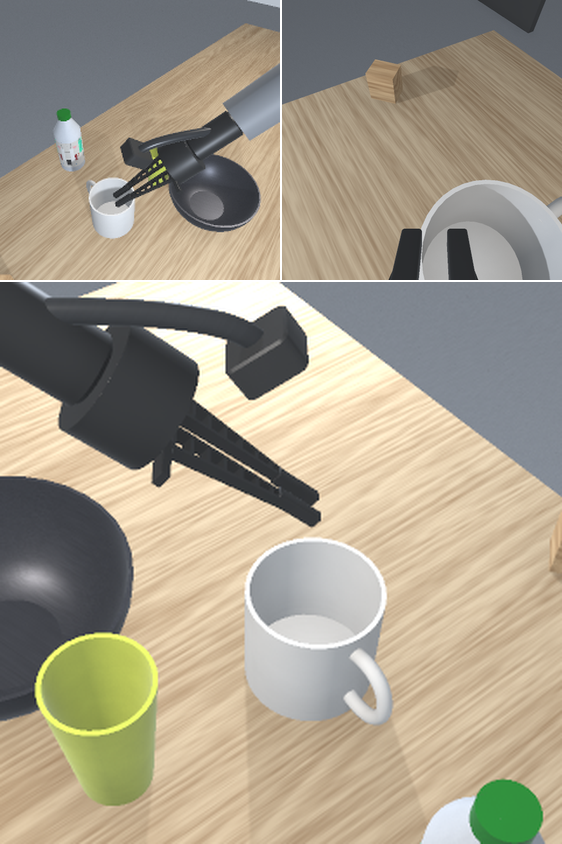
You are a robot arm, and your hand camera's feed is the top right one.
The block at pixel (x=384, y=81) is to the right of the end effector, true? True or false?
False.
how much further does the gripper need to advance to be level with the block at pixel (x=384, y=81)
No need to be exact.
~20 cm.
